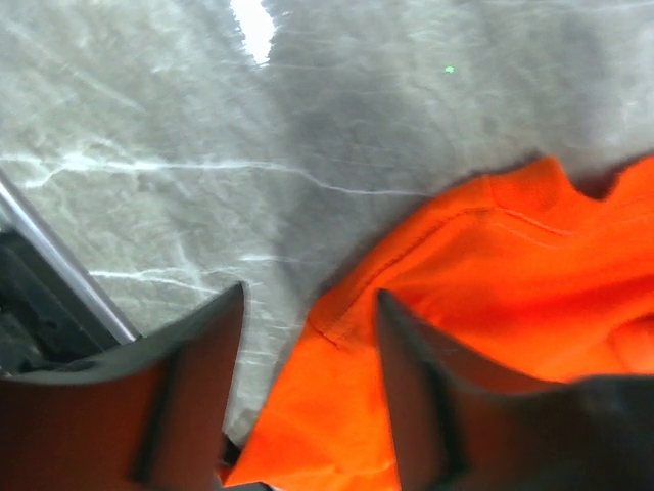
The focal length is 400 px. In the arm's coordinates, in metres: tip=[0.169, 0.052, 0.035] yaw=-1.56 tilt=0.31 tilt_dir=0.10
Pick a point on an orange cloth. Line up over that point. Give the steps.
Orange cloth: pixel (532, 270)
Spot straight below the gripper: (314, 250)
Error right in the picture ≈ 0.090 m
Error up in the picture ≈ 0.000 m
Picture right, in the arm's axes = (cos(yaw), sin(yaw)) = (cos(-1.56), sin(-1.56)) = (0.011, -1.000)
Picture up, in the arm's axes = (-sin(yaw), cos(yaw)) = (1.000, 0.011)
Move = error right × picture right + error up × picture up = 0.090 × (0.011, -1.000) + 0.000 × (1.000, 0.011) = (0.001, -0.090) m
Goal = tip + move = (0.169, 0.052) + (0.001, -0.090) = (0.170, -0.038) m
Length of the move = √(0.001² + (-0.090)²) = 0.090 m
Lined up already (within 0.02 m)? 0.090 ≥ 0.02, so no
